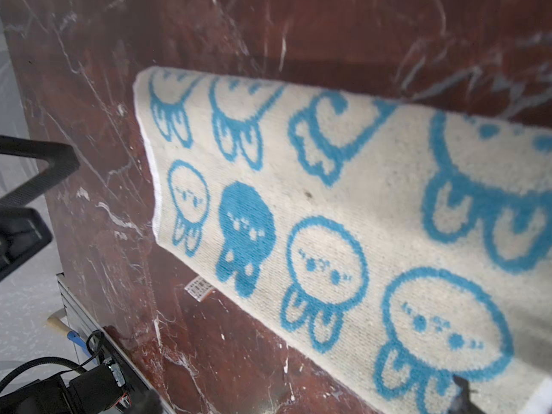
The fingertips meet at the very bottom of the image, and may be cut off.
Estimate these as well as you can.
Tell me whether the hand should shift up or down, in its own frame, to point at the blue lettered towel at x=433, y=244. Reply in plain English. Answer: In the tool frame, the vertical direction toward the blue lettered towel at x=433, y=244 is up.
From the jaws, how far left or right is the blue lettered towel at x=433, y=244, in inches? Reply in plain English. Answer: The TCP must translate sideways to align with the blue lettered towel at x=433, y=244, by 2.1 in right.
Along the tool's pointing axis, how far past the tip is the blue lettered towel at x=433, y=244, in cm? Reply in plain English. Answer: Along the tool axis, the blue lettered towel at x=433, y=244 sits beyond the tool tip by 3.6 cm.
